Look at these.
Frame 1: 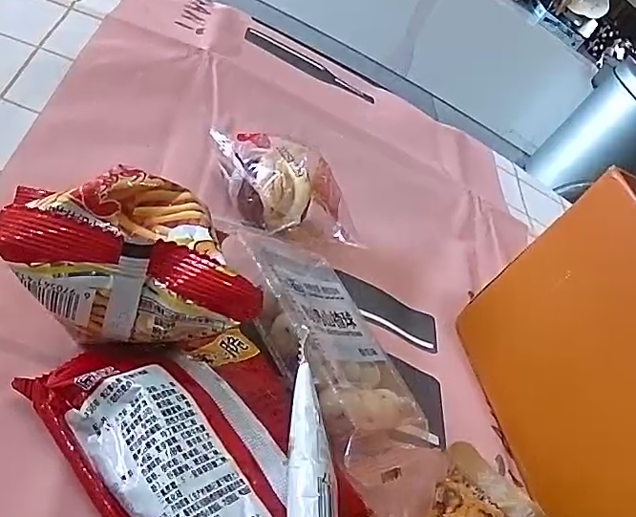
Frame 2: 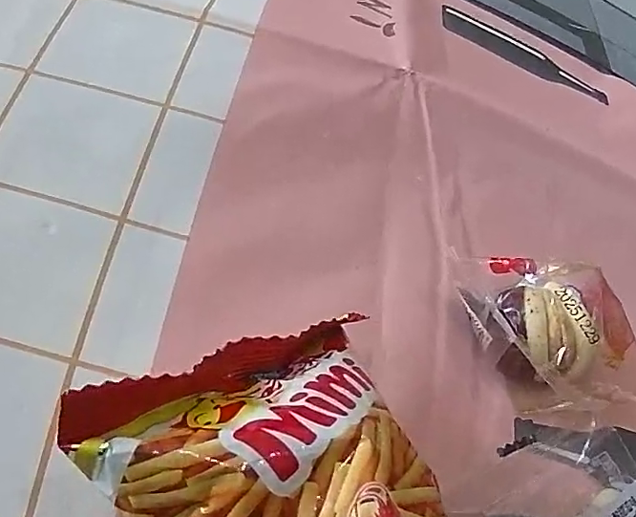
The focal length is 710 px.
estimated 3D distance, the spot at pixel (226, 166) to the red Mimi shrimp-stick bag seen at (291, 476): 13.0 cm
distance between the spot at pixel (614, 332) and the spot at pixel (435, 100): 12.0 cm
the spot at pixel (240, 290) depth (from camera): 20.2 cm
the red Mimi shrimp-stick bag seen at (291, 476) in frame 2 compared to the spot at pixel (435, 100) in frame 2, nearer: the red Mimi shrimp-stick bag seen at (291, 476) in frame 2
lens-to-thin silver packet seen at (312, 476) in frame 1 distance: 12.9 cm
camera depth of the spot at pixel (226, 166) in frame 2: 22.6 cm
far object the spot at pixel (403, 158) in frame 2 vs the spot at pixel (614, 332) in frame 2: the spot at pixel (403, 158) in frame 2
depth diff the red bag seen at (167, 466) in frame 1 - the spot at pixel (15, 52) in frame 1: -13.0 cm
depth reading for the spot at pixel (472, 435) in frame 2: 20.3 cm
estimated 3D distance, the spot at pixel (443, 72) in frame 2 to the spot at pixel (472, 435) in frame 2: 16.3 cm
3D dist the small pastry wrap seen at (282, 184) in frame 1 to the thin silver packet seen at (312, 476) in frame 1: 19.5 cm
